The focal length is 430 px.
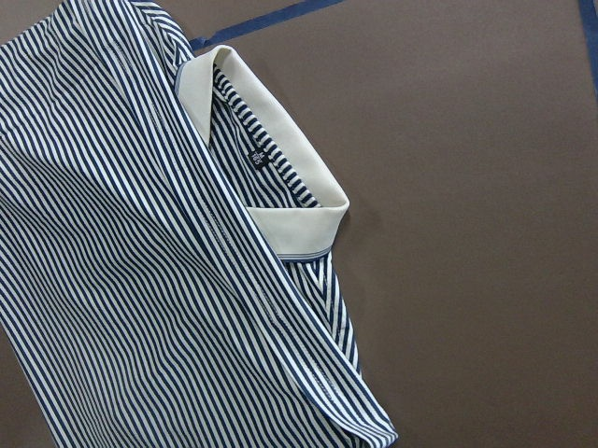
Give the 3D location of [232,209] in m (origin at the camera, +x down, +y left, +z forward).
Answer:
(-0.010, 0.050, 0.316)

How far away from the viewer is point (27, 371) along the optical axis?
1.265ft

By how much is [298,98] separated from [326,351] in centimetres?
18.7

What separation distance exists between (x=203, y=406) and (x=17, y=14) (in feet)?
1.310

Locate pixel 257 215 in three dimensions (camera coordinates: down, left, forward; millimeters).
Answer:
(-6, 32, 318)

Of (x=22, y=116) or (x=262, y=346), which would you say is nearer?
(x=262, y=346)

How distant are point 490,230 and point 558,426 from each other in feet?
0.437

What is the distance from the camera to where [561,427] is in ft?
0.908

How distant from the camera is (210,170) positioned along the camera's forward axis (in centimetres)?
32.2

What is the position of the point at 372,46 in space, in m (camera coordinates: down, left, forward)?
(-0.128, -0.052, 0.312)

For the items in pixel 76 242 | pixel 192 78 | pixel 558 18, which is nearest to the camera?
pixel 558 18

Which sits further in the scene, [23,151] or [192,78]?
[23,151]

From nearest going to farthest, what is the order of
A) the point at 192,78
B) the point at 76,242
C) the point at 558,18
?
the point at 558,18 → the point at 192,78 → the point at 76,242

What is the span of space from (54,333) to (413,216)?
319 millimetres

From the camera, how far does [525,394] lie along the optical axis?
0.929 ft

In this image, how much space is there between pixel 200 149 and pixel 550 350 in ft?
0.914

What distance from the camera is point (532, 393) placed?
0.282 m

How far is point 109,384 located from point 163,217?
152mm

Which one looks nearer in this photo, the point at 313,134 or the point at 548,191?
the point at 548,191

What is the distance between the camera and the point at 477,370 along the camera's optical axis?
292 millimetres

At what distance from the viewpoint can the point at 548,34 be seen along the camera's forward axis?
278 millimetres

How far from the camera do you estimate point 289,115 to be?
13.00 inches

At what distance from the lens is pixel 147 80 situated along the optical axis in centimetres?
34.1
